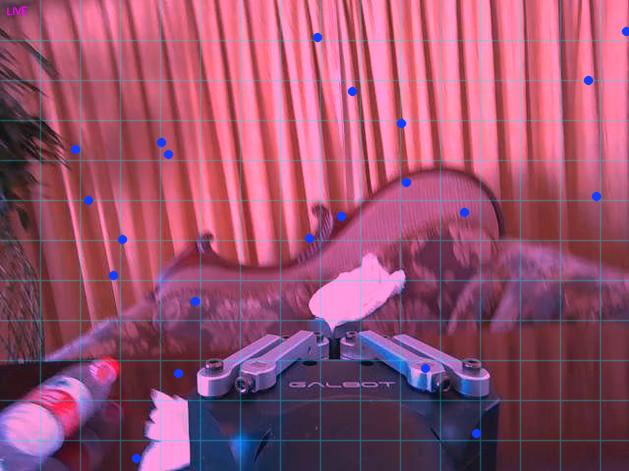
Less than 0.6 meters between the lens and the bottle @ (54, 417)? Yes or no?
Yes.
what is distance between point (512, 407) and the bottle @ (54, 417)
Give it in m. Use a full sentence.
distance from point (512, 407) to the bottle @ (54, 417) is roughly 0.5 meters
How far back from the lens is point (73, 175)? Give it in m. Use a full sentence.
The z-distance from the camera to point (73, 175) is 2.4 meters.
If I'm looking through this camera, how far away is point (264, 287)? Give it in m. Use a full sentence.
From where the picture was taken, point (264, 287) is about 1.7 meters away.
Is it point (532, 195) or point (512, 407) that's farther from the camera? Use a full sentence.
In terms of distance to the camera, between point (532, 195) and point (512, 407) the larger belongs to point (532, 195).
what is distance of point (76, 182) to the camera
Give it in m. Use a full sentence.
From the viewpoint of this photo, point (76, 182) is 2.4 meters away.
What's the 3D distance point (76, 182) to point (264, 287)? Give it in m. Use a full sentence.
A straight line from point (76, 182) to point (264, 287) would be 1.6 meters long.
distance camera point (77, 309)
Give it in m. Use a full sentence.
The z-distance from the camera to point (77, 309) is 2.6 meters.
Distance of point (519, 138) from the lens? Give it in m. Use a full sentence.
Along the camera's viewing axis, point (519, 138) is 2.2 meters out.
